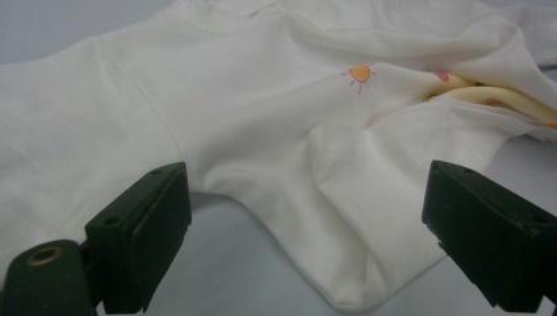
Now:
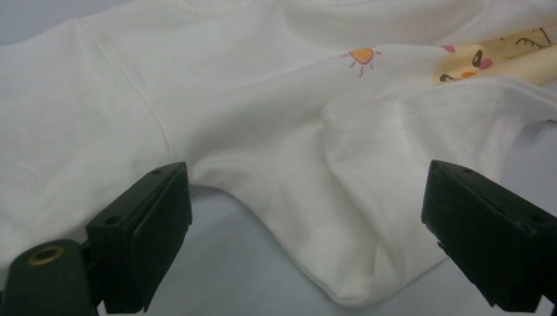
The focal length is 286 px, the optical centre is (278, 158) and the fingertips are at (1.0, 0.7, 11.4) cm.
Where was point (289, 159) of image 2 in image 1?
[292, 170]
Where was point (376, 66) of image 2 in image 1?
[372, 85]
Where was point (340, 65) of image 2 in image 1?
[341, 83]
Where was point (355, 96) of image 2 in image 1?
[353, 112]
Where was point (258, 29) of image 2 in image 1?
[264, 47]
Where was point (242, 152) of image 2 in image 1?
[249, 162]
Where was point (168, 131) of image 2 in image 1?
[182, 142]
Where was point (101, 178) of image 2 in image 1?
[121, 187]
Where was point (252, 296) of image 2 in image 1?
[257, 298]
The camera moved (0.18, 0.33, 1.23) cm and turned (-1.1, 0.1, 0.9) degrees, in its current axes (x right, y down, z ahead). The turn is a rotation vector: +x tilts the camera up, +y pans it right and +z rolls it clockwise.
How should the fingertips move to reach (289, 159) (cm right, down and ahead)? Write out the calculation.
Same point in image 1: (292, 170)
Lens distortion: small
Corrected for the turn = (292, 170) rotated by (1.1, -0.1, -0.9) degrees = (292, 164)
Shift in y = 164 - 159 = 5 px, too small to triangulate
Estimated depth ≈ 15.5 cm
Right of the camera = (x - centre x) * depth / focal length = (289 - 278) * 15.5 / 286 = 0.6 cm
Down from the camera = (y - centre y) * depth / focal length = (159 - 158) * 15.5 / 286 = 0.1 cm
From the fingertips = (right, down, depth) - fingertips = (0.6, 0.1, 15.5) - (1.0, 0.7, 11.4) = (-0.4, -0.6, 4.1) cm
Between the fingers? no
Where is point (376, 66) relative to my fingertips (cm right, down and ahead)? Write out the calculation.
Same point in image 1: (372, 85)
Lens distortion: small
Corrected for the turn = (372, 85) rotated by (1.1, -0.1, -0.9) degrees = (371, 78)
Shift in y = 78 - 66 = 12 px
Pixels from centre = 78 - 158 = -80 px
Depth = (focal length * move down - pixels from centre * move ahead) / shift = (286 * 0.33 - (-80) * 1.23) / 12 = (94.38 - (-98.4)) / 12 = 192.78 / 12 = 16.1 cm
Right of the camera = (x - centre x) * depth / focal length = (376 - 278) * 16.1 / 286 = 5.5 cm
Down from the camera = (y - centre y) * depth / focal length = (66 - 158) * 16.1 / 286 = -5.2 cm
From the fingertips = (right, down, depth) - fingertips = (5.5, -5.2, 16.1) - (1.0, 0.7, 11.4) = (4.5, -5.9, 4.7) cm
Between the fingers? no
